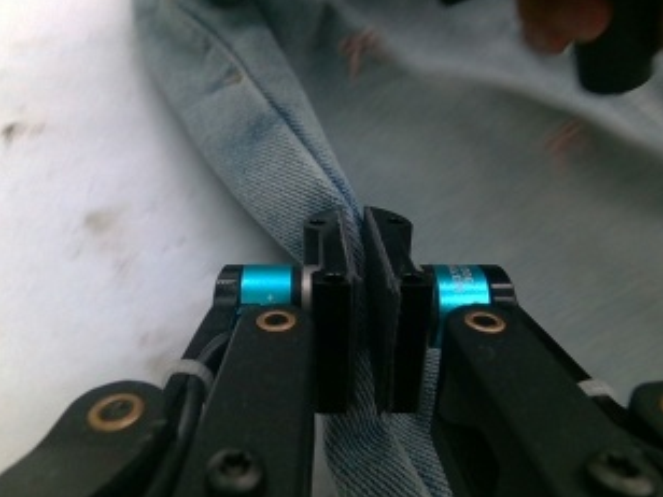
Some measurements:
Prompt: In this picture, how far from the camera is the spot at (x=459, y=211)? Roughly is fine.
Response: ~16 cm

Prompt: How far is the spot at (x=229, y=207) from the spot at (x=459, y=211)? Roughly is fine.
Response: ~8 cm

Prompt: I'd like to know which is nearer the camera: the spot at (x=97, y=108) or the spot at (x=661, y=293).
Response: the spot at (x=661, y=293)

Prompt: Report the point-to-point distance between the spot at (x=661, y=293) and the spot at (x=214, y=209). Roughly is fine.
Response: ~14 cm

